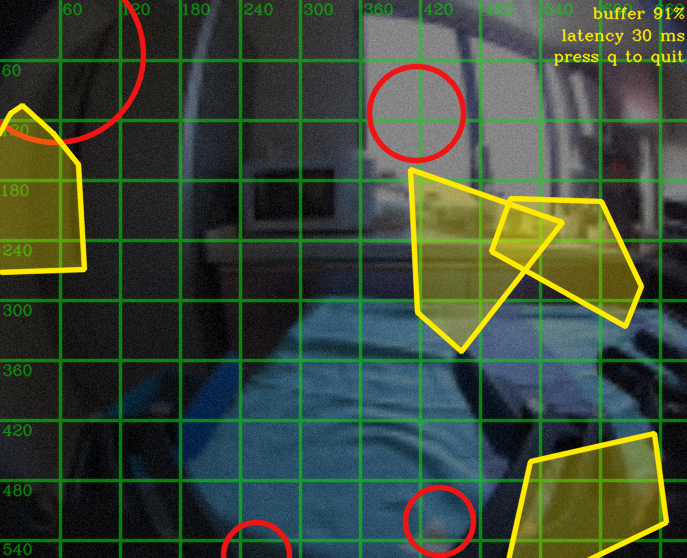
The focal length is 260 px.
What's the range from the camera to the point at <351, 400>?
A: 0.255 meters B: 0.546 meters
A
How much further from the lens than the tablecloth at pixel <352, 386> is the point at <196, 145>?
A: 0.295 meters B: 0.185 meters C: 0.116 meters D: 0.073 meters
A
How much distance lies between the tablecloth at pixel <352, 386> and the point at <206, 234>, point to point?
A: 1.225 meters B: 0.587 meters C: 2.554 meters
B
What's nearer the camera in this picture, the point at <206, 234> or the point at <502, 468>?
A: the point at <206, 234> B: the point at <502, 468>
B
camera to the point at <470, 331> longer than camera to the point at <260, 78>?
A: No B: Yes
A
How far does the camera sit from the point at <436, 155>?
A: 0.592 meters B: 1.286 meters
B
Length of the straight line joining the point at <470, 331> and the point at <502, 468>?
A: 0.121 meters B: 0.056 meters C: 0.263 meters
C
